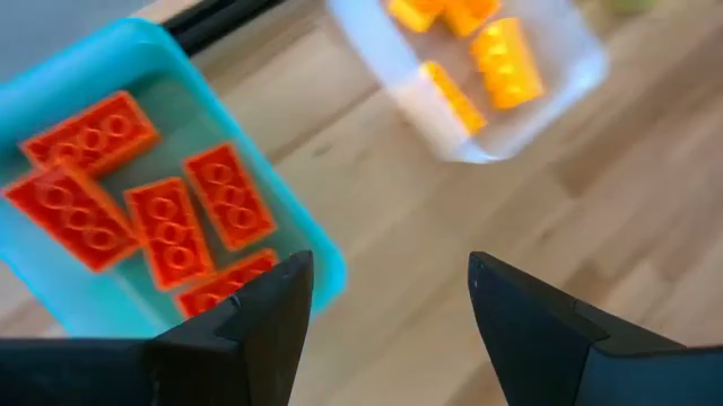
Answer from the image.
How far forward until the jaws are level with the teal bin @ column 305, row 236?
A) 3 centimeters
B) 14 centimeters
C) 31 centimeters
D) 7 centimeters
B
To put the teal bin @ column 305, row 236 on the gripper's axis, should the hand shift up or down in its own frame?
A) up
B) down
B
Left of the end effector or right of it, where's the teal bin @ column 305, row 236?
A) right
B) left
B
